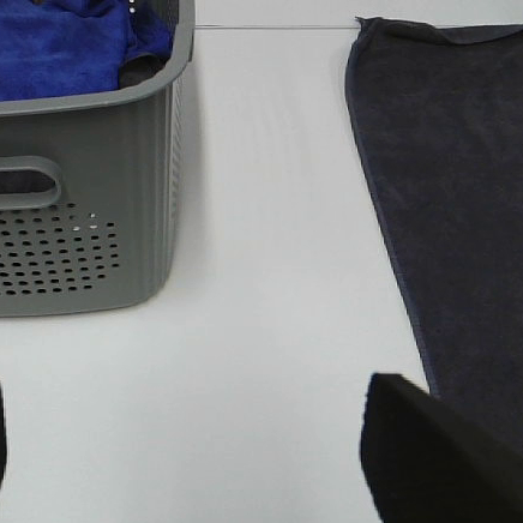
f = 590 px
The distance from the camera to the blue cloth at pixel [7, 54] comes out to 46.3 cm.
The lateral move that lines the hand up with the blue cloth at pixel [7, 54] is 13.1 cm left.
